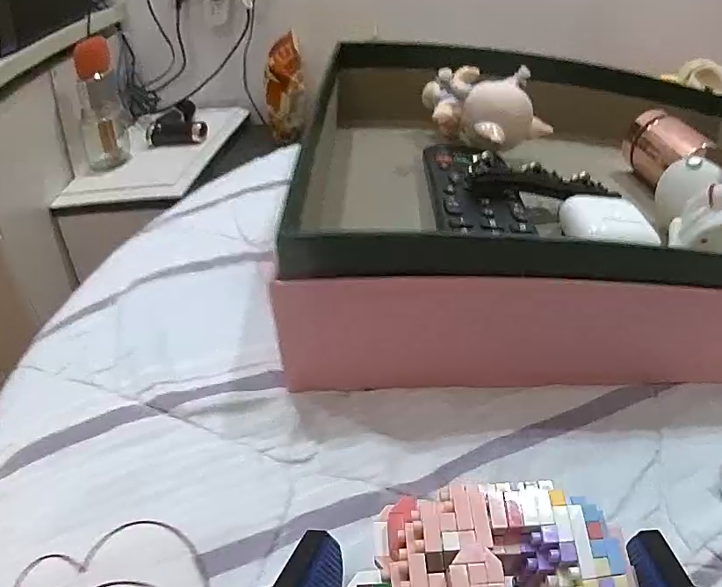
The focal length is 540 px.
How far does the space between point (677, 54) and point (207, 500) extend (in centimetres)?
122.5

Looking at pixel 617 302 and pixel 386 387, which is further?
pixel 386 387

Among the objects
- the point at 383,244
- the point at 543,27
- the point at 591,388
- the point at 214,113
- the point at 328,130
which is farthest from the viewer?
the point at 214,113

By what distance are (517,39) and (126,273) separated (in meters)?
1.025

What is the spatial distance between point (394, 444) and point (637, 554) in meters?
0.084

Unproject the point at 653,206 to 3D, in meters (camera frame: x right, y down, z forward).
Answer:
(0.164, -0.056, 0.277)

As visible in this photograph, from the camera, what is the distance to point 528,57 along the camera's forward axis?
0.322 metres

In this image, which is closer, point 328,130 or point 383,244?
point 383,244

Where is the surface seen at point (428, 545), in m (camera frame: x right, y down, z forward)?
(0.011, 0.044, 0.087)

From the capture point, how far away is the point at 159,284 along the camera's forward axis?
0.222 m

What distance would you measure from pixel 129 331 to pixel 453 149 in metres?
0.186

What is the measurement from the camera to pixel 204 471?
152mm

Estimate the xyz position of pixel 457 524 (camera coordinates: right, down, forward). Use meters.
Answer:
(0.017, 0.041, 0.090)

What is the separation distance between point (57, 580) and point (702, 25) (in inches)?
51.04

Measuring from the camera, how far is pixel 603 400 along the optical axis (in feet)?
0.559

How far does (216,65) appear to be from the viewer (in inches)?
43.49

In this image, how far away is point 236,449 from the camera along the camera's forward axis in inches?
6.22

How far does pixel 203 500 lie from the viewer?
144 millimetres

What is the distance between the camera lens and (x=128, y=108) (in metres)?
1.132

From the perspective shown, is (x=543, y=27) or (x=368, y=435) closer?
(x=368, y=435)

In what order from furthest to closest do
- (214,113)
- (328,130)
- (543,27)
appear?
(214,113)
(543,27)
(328,130)

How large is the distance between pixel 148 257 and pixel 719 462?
0.251m

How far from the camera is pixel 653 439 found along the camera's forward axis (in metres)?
0.157
